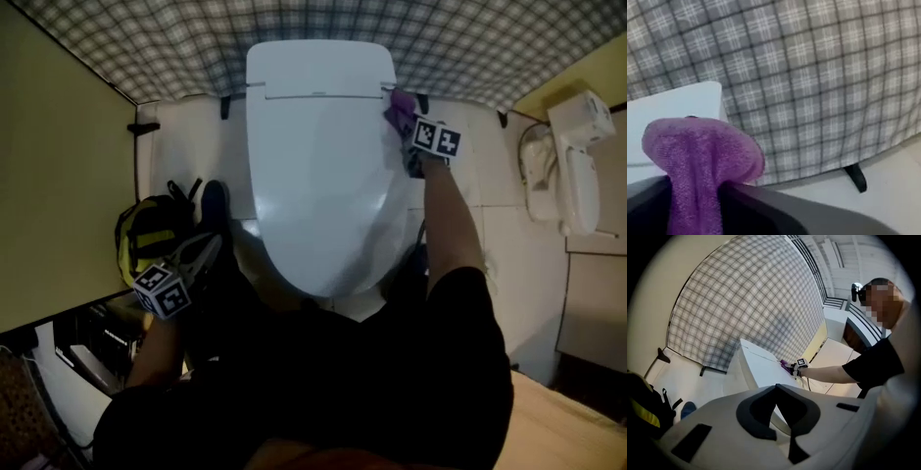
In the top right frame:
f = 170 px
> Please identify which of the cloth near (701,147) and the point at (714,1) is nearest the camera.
The cloth near (701,147).
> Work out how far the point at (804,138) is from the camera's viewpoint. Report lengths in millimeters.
It's about 553 mm away.
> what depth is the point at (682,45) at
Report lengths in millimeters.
It's 336 mm away.
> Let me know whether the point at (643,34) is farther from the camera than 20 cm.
Yes
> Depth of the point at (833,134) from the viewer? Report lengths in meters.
Around 0.569 m.
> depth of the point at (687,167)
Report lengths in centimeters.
Maybe 8.6 cm.
